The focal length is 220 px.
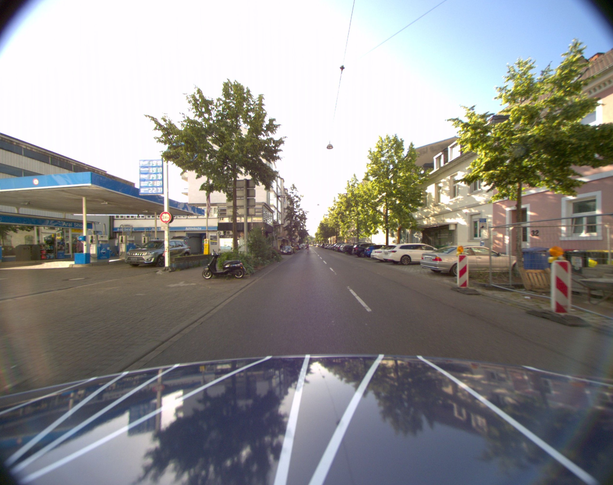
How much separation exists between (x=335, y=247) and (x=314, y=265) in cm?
3291

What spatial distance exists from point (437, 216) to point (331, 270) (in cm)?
1418

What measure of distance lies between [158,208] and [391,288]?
1694 cm

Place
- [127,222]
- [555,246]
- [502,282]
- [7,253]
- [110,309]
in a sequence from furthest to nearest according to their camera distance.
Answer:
[127,222] → [7,253] → [555,246] → [502,282] → [110,309]

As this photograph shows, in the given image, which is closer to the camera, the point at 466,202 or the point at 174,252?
the point at 174,252

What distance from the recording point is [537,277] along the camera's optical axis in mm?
6625

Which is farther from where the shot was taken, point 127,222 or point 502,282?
point 127,222

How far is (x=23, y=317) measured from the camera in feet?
16.4

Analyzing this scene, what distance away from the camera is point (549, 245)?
11145 millimetres

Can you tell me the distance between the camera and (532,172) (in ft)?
22.9

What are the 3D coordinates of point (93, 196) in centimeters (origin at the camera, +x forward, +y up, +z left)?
(1214, 250, 1176)

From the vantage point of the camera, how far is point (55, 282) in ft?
29.1

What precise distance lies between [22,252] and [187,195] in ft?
96.7

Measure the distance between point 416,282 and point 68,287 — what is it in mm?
13191

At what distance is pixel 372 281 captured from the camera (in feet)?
31.3

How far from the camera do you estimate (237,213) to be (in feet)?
43.3

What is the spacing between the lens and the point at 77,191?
10.9 m

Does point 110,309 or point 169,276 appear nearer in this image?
point 110,309

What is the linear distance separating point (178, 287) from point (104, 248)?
942 centimetres

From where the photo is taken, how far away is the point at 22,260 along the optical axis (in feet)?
48.7

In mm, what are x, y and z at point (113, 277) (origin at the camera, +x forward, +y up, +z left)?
(9865, -1593, 8714)

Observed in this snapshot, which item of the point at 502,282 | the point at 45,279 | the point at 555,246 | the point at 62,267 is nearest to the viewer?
the point at 502,282

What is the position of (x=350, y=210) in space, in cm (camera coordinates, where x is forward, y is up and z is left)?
(2357, 348, -479)
